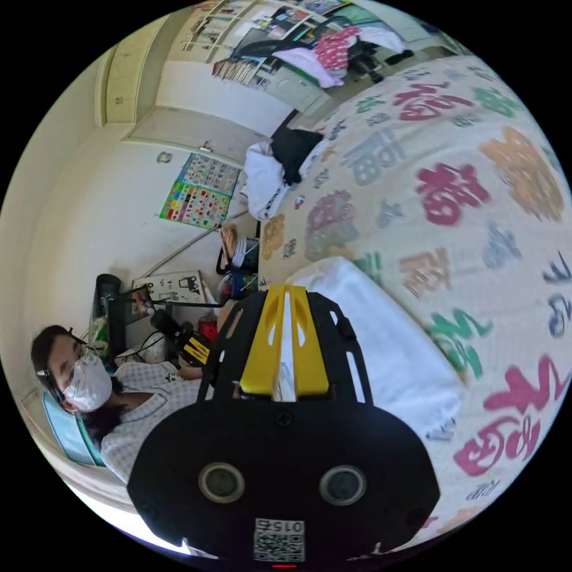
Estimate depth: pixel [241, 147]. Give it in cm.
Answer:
180.2cm.
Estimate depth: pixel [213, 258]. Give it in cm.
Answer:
161.9cm.
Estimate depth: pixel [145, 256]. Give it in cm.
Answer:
122.4cm.
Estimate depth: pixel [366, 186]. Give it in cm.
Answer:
30.3cm.
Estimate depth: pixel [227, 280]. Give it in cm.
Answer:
138.0cm.
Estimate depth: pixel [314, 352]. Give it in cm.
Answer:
7.2cm.
